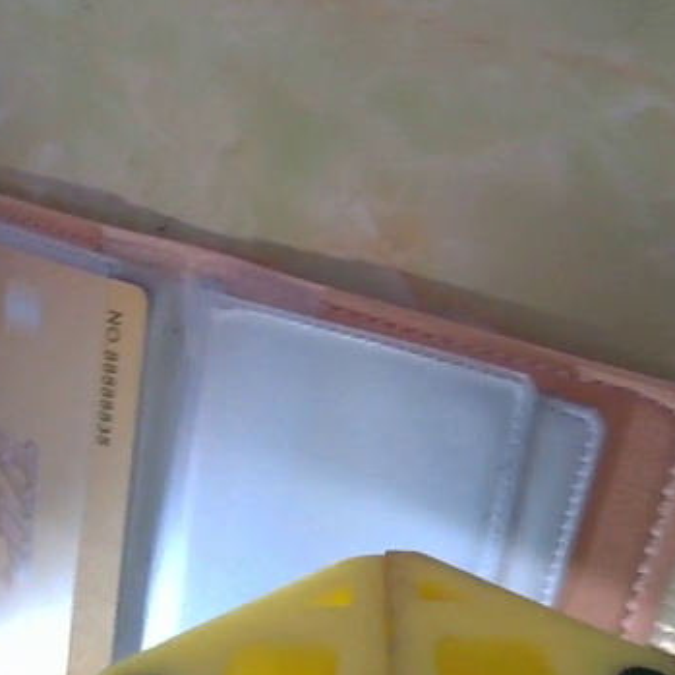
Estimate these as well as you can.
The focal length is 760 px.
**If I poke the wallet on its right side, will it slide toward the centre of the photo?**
no

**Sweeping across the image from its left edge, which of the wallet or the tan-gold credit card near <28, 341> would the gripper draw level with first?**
the tan-gold credit card

